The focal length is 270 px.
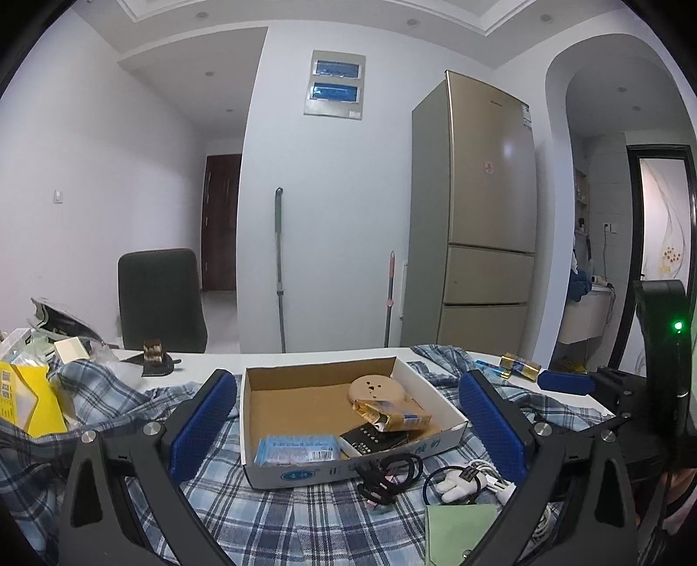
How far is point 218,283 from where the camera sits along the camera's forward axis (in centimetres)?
377.1

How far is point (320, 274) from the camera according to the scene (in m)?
1.444

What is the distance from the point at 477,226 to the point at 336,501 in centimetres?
108.0

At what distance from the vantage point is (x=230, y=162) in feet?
11.198

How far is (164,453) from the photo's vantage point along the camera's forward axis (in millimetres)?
55

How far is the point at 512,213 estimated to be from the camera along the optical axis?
100.7cm

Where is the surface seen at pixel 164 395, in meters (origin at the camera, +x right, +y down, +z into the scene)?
(-0.246, 0.136, 0.278)

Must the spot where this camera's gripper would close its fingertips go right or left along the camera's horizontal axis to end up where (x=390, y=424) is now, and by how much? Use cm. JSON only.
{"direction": "right", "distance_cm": 4.3}

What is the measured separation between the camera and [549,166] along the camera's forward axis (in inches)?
43.41

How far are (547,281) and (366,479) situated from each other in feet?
5.066

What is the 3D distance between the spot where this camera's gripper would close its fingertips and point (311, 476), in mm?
155

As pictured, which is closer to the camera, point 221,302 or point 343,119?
point 343,119

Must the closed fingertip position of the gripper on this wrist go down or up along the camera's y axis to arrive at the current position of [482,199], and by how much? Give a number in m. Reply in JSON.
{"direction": "up", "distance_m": 0.433}

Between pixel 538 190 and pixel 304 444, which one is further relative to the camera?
pixel 538 190

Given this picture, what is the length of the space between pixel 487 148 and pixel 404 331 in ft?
3.536

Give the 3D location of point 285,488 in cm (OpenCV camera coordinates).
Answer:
(-6.1, 18.7, 20.3)

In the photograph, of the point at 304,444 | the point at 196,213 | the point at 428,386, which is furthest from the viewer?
the point at 196,213

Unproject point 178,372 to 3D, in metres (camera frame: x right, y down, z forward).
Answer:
(-0.298, 0.137, 0.387)

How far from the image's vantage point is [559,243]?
1.180m

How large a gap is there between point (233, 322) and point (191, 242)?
149.5 centimetres

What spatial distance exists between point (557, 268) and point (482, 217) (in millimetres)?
724

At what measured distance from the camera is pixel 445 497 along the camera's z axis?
178 millimetres

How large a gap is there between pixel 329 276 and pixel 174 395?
47.12 inches

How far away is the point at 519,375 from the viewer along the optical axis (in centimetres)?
43.4

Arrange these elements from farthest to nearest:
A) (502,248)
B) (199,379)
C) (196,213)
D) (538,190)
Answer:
(196,213), (538,190), (502,248), (199,379)

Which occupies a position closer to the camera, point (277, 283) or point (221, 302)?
point (277, 283)

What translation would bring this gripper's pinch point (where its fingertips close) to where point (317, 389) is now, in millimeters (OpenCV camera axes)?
(-45, 107, 251)
